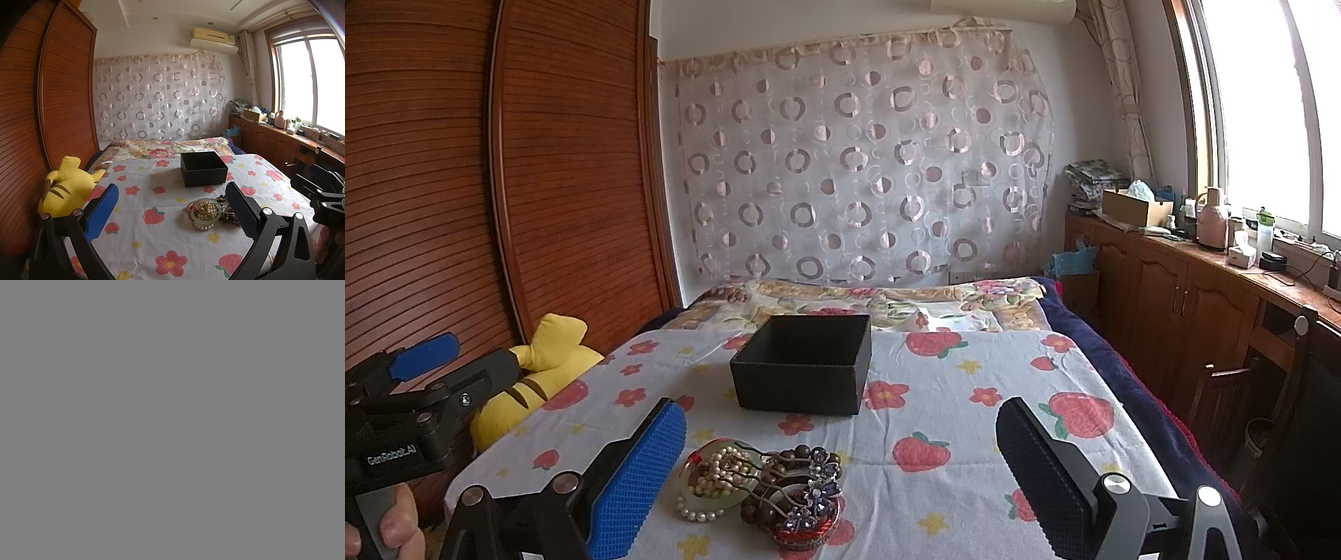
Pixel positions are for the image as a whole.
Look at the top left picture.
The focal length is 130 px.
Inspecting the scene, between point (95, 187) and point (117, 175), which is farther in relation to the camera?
point (117, 175)

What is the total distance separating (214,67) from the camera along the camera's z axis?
6.419 feet

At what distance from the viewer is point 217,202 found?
29.4 cm

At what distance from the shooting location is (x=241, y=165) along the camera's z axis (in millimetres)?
474

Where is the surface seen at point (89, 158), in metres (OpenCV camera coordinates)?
(-0.789, 0.115, 1.084)

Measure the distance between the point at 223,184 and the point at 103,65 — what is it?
242.1cm

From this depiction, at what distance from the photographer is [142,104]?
206.1cm

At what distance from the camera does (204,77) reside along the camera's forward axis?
2.00 meters

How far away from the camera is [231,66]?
1977 millimetres

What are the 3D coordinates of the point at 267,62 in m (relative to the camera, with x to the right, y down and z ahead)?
(1.545, -1.363, 1.395)

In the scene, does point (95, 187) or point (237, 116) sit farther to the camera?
point (237, 116)

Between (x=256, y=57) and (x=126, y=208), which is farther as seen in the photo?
(x=256, y=57)

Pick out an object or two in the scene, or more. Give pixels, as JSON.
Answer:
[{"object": "pale green bangle", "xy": [204, 217]}]

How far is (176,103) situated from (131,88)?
794 mm

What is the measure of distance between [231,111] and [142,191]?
93.22 inches

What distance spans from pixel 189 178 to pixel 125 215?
19.6cm

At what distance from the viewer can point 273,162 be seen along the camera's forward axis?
49.81 inches

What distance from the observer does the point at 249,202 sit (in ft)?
0.25
